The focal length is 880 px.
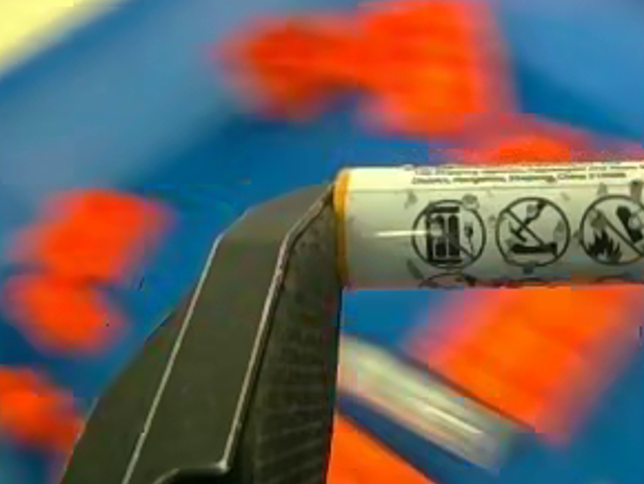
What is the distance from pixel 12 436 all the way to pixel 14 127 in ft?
0.317

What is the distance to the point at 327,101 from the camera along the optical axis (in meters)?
0.285

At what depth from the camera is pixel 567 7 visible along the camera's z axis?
22.9 cm

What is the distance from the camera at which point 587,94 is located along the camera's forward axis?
0.787 feet

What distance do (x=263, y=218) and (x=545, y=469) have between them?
123 mm

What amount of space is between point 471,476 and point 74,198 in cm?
16.6

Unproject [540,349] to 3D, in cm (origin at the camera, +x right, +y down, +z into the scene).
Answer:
(5.1, 2.5, 20.3)

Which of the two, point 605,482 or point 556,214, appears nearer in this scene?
point 556,214

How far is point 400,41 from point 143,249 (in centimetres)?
10.4

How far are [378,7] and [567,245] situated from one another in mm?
216

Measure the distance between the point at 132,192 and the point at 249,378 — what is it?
0.767ft

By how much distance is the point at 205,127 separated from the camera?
0.300 m

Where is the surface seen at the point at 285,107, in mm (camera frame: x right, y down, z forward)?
(-12, -45, 291)

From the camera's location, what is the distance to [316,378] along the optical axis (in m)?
0.082

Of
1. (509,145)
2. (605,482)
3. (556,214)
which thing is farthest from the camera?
(509,145)

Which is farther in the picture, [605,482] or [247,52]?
[247,52]

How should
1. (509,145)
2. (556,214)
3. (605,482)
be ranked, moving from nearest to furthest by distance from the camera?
(556,214)
(605,482)
(509,145)

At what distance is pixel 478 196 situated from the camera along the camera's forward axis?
0.093m

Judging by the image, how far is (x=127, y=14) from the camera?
11.12 inches

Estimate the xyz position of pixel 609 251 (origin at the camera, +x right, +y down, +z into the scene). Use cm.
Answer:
(3.1, 0.1, 9.2)

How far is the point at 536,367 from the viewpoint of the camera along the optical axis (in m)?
0.201

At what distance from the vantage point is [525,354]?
20.4cm

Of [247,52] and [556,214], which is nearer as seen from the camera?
[556,214]
